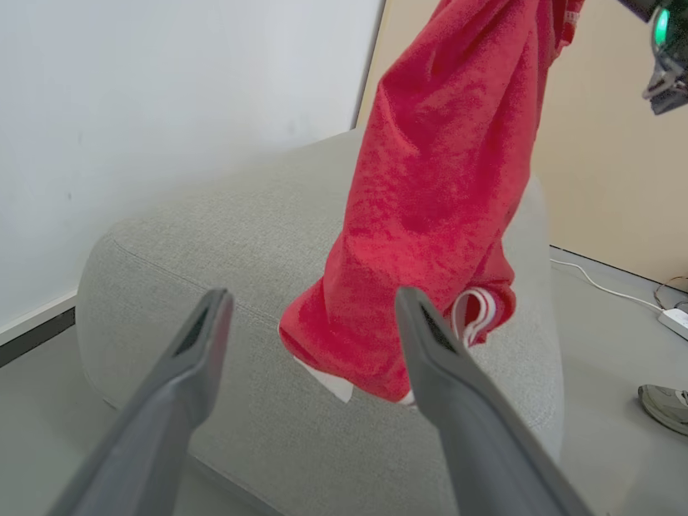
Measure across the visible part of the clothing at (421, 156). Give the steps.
Physical size: about 8.2 cm
Opposite edges: (364, 132), (520, 197)
Apparent size = sqrt((520 - 364)^2 + (197 - 132)^2) = 169 px
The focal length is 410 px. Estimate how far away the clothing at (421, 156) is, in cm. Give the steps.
Depth = focal length * physical size / apparent size = 410 * 8.2 / 169 = 19.9 cm
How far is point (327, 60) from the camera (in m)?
1.27
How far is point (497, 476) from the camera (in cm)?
6.0
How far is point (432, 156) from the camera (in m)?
0.20
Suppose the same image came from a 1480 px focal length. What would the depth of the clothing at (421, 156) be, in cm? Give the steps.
Depth = focal length * physical size / apparent size = 1480 * 8.2 / 169 = 71.8 cm
